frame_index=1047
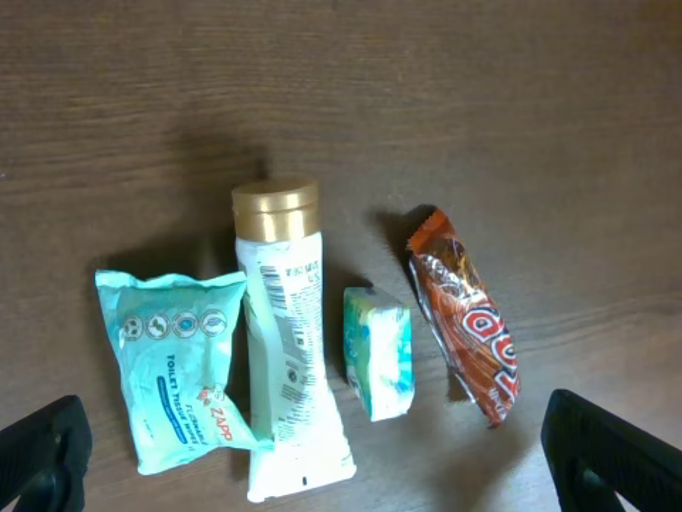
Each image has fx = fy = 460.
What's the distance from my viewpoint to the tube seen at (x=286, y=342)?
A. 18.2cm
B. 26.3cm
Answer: B
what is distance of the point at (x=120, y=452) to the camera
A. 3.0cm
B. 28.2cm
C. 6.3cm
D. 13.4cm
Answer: B
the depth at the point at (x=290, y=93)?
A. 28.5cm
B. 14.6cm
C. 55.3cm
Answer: A
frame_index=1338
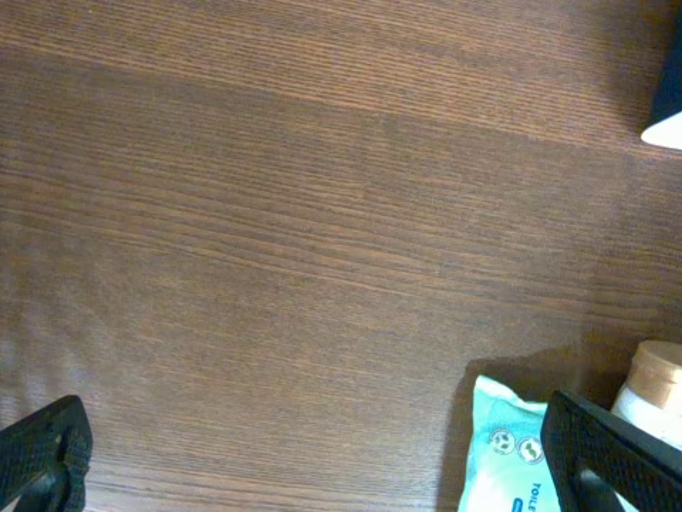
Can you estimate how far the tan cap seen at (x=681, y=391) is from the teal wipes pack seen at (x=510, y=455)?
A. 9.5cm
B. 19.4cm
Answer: A
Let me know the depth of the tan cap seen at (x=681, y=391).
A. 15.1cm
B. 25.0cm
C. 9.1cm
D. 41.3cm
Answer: B
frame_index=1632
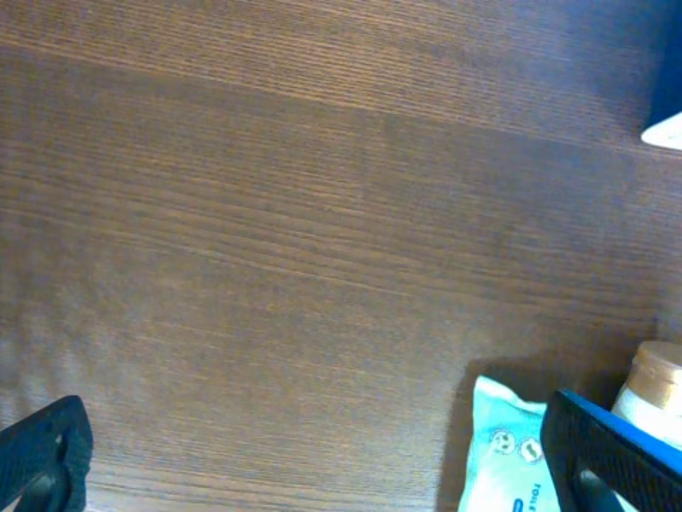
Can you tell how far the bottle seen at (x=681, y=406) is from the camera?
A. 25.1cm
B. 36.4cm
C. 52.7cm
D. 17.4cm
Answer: A
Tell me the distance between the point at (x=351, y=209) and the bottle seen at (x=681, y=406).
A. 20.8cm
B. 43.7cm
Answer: A
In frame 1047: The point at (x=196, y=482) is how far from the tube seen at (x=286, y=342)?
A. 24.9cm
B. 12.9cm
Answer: B
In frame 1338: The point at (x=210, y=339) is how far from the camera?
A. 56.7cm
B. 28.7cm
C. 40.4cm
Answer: B
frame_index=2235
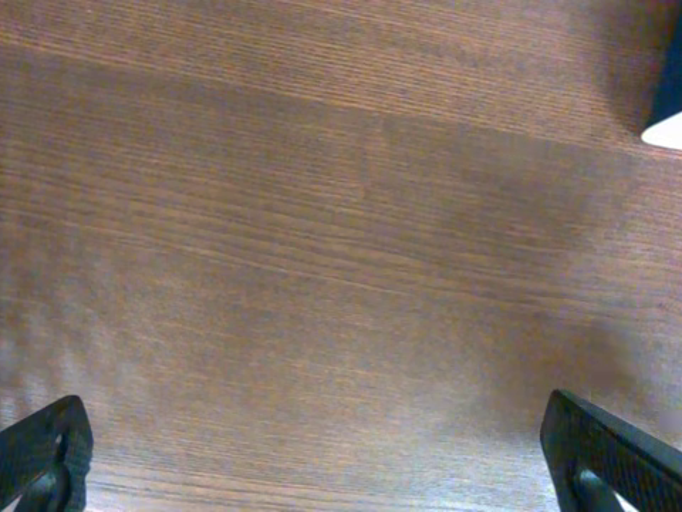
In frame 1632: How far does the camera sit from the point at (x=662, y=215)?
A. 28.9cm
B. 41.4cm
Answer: A
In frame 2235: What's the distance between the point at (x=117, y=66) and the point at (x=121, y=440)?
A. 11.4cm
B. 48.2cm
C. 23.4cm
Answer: C
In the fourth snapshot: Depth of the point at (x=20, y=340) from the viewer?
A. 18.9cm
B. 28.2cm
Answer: B
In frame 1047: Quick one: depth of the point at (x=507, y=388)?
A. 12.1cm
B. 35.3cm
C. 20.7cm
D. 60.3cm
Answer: B
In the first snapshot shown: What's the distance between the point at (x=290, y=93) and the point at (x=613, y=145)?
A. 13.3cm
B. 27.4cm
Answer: B
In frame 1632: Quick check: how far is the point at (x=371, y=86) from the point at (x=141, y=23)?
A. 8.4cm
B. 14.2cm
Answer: B
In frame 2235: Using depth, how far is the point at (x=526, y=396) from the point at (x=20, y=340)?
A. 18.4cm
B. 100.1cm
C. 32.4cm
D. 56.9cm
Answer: C
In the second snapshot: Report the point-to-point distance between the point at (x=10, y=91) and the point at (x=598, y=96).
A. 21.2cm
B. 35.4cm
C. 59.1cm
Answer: B
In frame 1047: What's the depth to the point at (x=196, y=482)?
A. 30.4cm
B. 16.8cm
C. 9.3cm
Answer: A
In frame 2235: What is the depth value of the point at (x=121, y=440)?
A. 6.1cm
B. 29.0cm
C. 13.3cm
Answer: B
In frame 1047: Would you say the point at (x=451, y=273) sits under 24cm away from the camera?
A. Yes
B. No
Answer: B
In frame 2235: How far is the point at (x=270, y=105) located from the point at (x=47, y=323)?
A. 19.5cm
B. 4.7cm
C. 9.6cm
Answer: A
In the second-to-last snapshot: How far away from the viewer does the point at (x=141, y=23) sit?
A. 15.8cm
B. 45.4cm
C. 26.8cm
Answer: C
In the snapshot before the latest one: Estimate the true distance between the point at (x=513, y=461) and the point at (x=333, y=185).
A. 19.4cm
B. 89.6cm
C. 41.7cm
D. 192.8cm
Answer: A
